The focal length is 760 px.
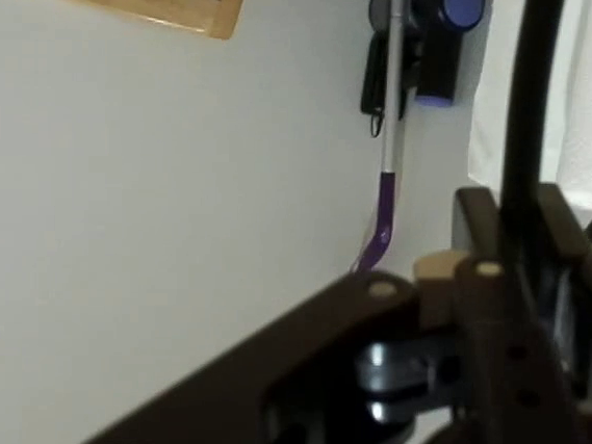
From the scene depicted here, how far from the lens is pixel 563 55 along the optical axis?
56.4 centimetres

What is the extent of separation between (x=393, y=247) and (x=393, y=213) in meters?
0.060

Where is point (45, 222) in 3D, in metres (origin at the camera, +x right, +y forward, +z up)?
(-0.351, 1.126, 0.002)

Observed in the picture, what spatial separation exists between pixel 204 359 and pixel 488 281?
117.5cm

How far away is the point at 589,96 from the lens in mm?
516

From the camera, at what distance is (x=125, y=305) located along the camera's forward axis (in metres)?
1.194

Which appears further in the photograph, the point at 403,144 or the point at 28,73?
the point at 403,144

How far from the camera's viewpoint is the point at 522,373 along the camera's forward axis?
0.093m

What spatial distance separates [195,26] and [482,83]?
26.19 inches

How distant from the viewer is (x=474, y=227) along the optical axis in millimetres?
146

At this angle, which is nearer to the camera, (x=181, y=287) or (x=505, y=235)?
(x=505, y=235)

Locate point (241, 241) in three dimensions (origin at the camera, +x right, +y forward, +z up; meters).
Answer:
(-0.086, 1.268, -0.031)

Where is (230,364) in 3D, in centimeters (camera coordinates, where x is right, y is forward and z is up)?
(-0.9, 10.6, -1.9)

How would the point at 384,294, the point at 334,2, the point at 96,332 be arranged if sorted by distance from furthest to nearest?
the point at 334,2, the point at 96,332, the point at 384,294

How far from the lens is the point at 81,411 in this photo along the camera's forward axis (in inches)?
46.69

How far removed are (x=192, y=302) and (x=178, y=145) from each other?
0.251 meters

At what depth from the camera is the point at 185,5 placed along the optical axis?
3.650 feet

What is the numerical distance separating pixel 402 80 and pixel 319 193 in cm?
24.2

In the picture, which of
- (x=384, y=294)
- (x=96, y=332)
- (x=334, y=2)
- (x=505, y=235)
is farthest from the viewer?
(x=334, y=2)

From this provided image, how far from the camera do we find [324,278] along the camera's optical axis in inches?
53.28

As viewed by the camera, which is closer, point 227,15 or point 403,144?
point 227,15

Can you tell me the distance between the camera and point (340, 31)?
130.5 centimetres
